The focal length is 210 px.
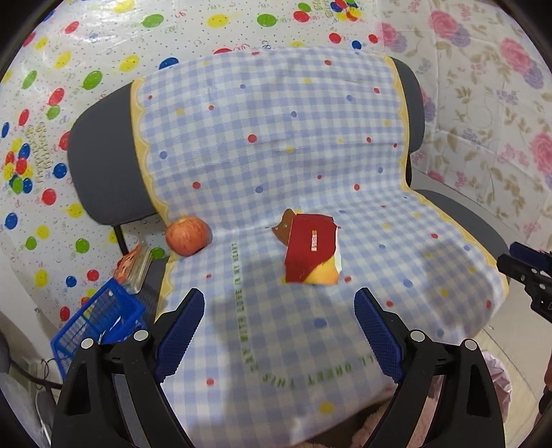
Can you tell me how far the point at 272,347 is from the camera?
8.40 inches

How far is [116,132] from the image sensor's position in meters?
0.28

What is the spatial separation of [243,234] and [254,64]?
1.081 ft

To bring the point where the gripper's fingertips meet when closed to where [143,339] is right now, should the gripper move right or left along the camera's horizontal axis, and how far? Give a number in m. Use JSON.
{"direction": "left", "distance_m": 0.051}

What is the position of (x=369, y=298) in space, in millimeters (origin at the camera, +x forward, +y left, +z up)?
(95, -45, -32)

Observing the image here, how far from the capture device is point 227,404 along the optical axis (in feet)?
0.55

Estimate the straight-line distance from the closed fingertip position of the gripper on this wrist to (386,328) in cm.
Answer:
7.3

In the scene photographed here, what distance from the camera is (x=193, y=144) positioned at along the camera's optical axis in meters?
0.32

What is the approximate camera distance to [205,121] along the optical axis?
30.8 cm

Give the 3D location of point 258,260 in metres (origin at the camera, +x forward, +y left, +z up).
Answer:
(0.328, 0.030, -0.040)

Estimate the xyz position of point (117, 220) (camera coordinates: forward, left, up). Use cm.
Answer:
(34.5, 32.8, 2.9)

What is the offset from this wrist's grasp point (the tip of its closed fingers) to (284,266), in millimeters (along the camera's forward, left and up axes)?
(174, -11, -11)

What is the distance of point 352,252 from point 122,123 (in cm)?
46.4

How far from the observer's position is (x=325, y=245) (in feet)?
1.03

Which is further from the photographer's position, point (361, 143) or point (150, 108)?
point (361, 143)

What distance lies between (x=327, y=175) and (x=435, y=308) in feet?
1.06

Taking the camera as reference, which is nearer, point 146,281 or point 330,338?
point 330,338

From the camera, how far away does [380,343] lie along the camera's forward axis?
74 millimetres

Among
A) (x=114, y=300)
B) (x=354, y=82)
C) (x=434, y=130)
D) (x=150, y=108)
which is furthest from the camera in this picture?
(x=434, y=130)

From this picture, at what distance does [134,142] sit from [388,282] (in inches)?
18.60

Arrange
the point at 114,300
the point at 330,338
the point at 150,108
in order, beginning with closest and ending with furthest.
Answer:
1. the point at 330,338
2. the point at 114,300
3. the point at 150,108

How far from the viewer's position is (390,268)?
27.7 centimetres

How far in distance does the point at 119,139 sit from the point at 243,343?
39.8 cm

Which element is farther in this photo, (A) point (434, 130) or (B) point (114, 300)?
(A) point (434, 130)

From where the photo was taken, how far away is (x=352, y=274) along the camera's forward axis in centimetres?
27.4

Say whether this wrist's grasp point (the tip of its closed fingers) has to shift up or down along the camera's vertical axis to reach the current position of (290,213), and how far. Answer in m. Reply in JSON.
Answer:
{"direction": "up", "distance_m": 0.076}

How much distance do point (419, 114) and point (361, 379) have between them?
56.8 cm
